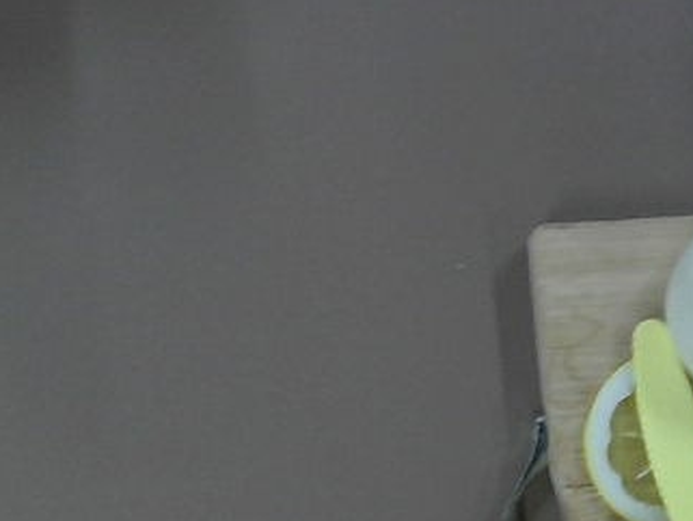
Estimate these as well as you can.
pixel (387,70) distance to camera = 34.9 centimeters.
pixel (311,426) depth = 33.2 centimeters.
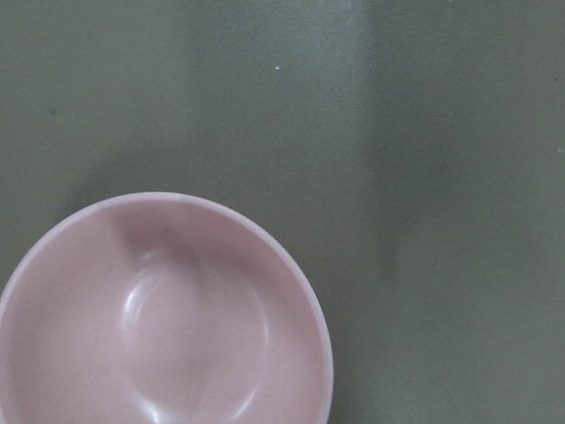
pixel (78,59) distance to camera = 23.4 centimeters.
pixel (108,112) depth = 23.4 centimeters.
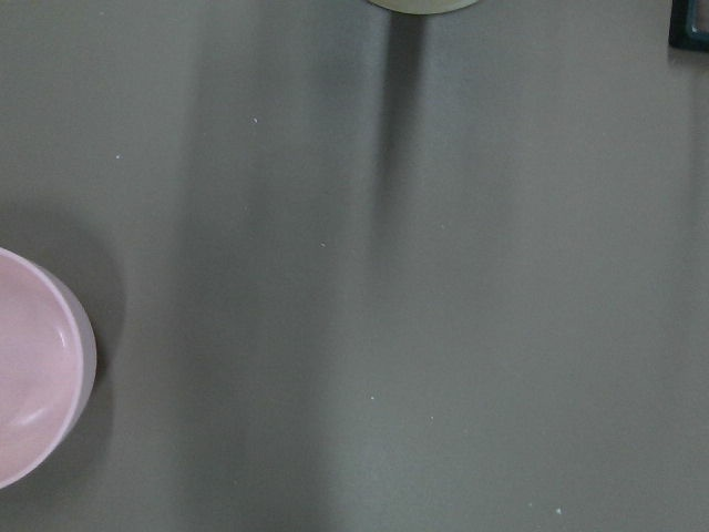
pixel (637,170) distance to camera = 32.7 centimeters.
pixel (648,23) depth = 33.0 centimeters.
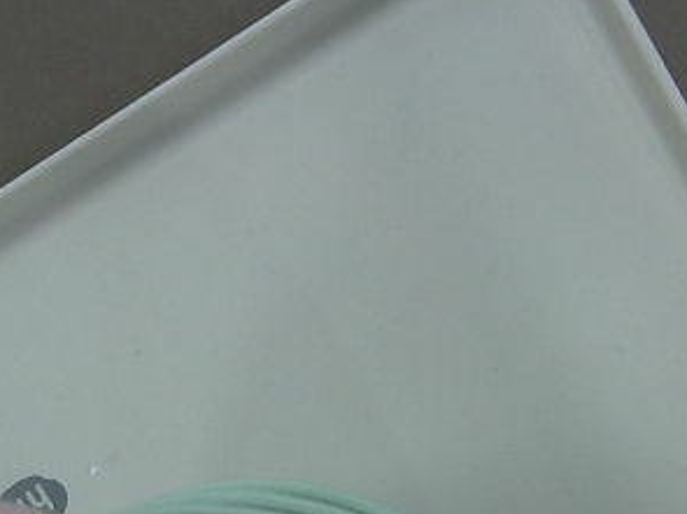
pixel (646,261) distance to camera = 25.9 centimeters.
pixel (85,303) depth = 29.6 centimeters.
